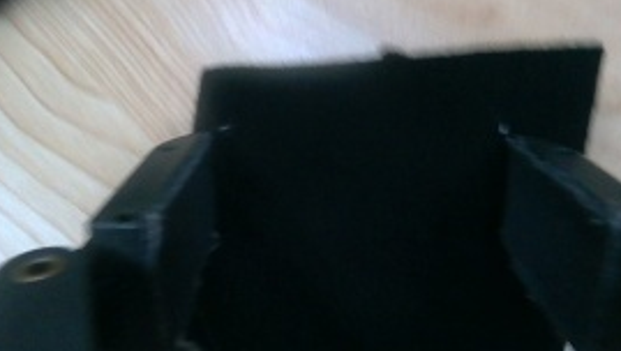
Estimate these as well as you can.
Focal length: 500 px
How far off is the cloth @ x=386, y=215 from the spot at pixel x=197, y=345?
1.7 in
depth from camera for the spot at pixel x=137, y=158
5.2 in
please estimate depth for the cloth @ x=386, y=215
3.9 in
